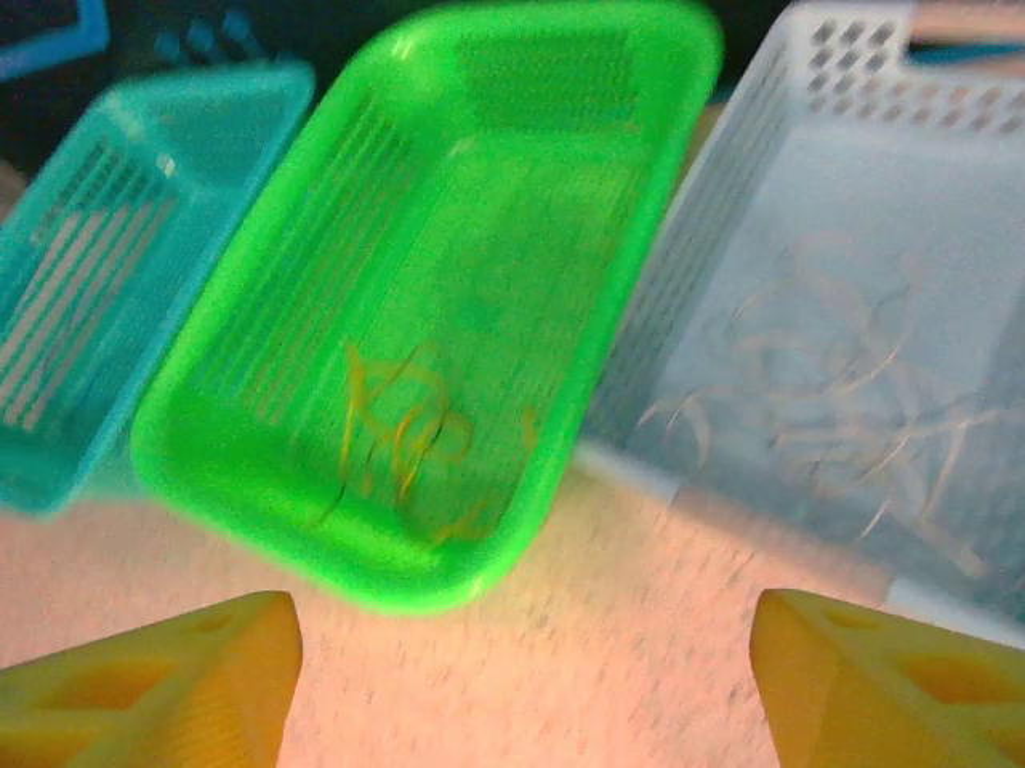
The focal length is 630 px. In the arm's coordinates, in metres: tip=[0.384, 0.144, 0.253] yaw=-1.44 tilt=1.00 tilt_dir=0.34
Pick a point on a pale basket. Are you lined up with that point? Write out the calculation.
Pale basket: at (705, 288)
Going straight down, the gripper lands at: (687, 700)
Error right in the picture ~ 0.042 m
Error up in the picture ~ 0.221 m
Picture right, in the arm's axes = (cos(yaw), sin(yaw)) = (cos(-1.44), sin(-1.44)) = (0.130, -0.991)
Picture up, in the arm's axes = (-sin(yaw), cos(yaw)) = (0.991, 0.130)
Move = error right * picture right + error up * picture up = 0.042 * (0.130, -0.991) + 0.221 * (0.991, 0.130) = (0.224, -0.013) m
New position = tip + move = (0.384, 0.144) + (0.224, -0.013) = (0.608, 0.131) m
Length of the move = sqrt(0.224**2 + (-0.013)**2) = 0.224 m
Lined up (within 0.02 m)? 0.224 >= 0.02, so no
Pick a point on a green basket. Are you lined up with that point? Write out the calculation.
Green basket: at (546, 160)
Going straight down, the gripper lands at: (687, 700)
Error right in the picture ~ -0.051 m
Error up in the picture ~ 0.366 m
Picture right, in the arm's axes = (cos(yaw), sin(yaw)) = (cos(-1.44), sin(-1.44)) = (0.130, -0.991)
Picture up, in the arm's axes = (-sin(yaw), cos(yaw)) = (0.991, 0.130)
Move = error right * picture right + error up * picture up = -0.051 * (0.130, -0.991) + 0.366 * (0.991, 0.130) = (0.356, 0.098) m
New position = tip + move = (0.384, 0.144) + (0.356, 0.098) = (0.740, 0.242) m
Length of the move = sqrt(0.356**2 + 0.098**2) = 0.369 m
Lined up (within 0.02 m)? 0.369 >= 0.02, so no
